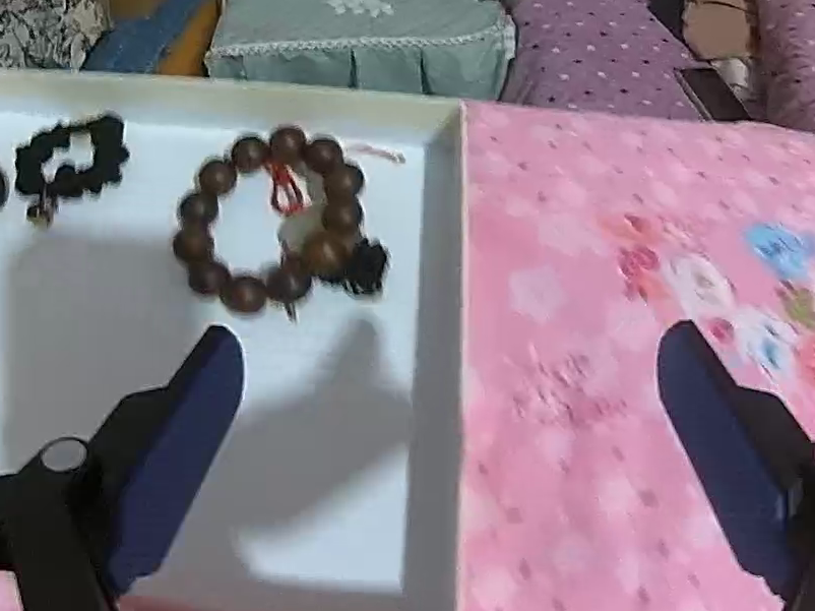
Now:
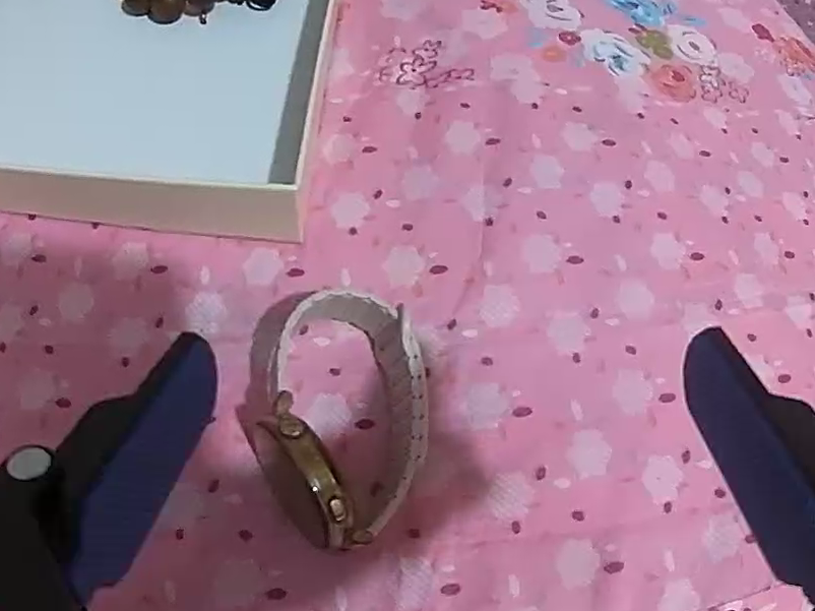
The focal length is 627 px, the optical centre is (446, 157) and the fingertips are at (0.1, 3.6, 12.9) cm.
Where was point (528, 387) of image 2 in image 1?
out of view
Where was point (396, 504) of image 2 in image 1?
out of view
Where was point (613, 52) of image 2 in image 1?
[765, 339]
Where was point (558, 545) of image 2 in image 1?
out of view
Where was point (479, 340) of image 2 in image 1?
out of view
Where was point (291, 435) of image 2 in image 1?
out of view
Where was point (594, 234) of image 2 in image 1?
[743, 591]
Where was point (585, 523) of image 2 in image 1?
out of view
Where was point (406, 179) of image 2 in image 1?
[557, 552]
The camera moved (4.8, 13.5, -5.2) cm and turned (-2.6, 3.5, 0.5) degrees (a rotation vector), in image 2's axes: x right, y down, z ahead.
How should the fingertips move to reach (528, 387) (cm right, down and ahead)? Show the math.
In image 1: out of view, so can't triangulate
Depth by eye ≈ 21.2 cm
Right of the camera ≈ 2.9 cm
Down from the camera ≈ 8.2 cm
From the fingertips = (right, down, depth) - fingertips = (2.9, 8.2, 21.2) - (0.1, 3.6, 12.9) = (2.8, 4.6, 8.3) cm
Is that point where the fingertips would close? no
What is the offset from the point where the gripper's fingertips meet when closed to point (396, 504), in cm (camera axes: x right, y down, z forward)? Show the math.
In image 1: out of view, so can't triangulate
Depth by eye ≈ 16.5 cm
Right of the camera ≈ -1.5 cm
Down from the camera ≈ 10.3 cm
From the fingertips = (right, down, depth) - fingertips = (-1.5, 10.3, 16.5) - (0.1, 3.6, 12.9) = (-1.6, 6.7, 3.6) cm
Is that point where the fingertips would close? no
